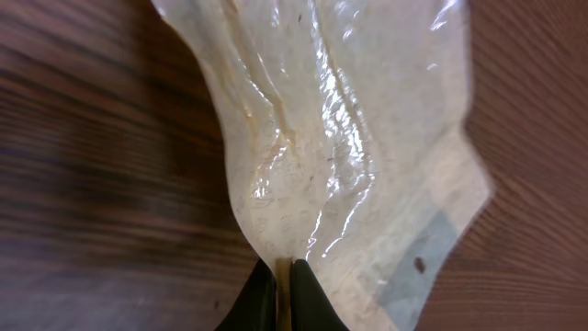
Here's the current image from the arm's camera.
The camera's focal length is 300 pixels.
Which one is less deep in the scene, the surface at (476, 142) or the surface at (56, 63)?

Of the surface at (476, 142) and the surface at (56, 63), the camera is closer to the surface at (56, 63).

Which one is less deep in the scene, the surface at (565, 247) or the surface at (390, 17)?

Of the surface at (565, 247) and the surface at (390, 17), the camera is closer to the surface at (390, 17).

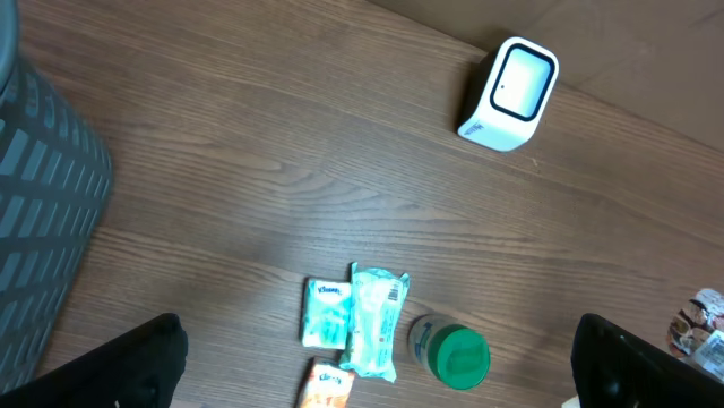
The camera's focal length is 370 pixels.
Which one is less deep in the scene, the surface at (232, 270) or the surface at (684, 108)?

Of the surface at (232, 270) and the surface at (684, 108), the camera is closer to the surface at (232, 270).

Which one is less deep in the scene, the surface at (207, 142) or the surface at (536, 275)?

Of the surface at (207, 142) and the surface at (536, 275), the camera is closer to the surface at (207, 142).

